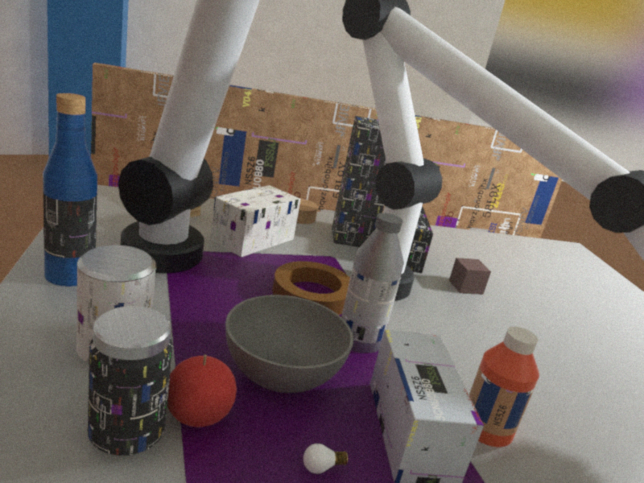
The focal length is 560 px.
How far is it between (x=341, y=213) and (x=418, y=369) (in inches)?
17.70

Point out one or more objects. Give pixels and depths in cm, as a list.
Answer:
- bulb (323,458): 48.8 cm
- block (469,276): 87.8 cm
- bowl (287,342): 65.5 cm
- bottle (68,195): 65.1 cm

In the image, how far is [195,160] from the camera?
0.735 m

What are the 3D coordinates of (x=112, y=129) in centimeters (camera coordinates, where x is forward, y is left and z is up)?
(113.6, 42.7, 22.9)

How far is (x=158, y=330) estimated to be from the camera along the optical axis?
45.5cm

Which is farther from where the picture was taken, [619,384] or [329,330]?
[619,384]

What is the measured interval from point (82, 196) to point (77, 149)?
0.183 ft

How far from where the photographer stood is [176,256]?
0.765 metres

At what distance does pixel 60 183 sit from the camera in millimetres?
644

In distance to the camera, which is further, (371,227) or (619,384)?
(371,227)

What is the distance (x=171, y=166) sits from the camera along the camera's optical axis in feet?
2.381

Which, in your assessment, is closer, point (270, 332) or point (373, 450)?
point (373, 450)

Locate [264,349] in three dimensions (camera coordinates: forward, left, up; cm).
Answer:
(64.3, 6.6, -12.5)

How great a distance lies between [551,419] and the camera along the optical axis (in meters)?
0.634

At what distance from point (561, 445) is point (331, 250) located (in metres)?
0.471

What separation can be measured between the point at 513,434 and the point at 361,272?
236mm

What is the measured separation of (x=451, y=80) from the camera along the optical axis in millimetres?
714

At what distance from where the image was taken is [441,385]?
52.5 centimetres
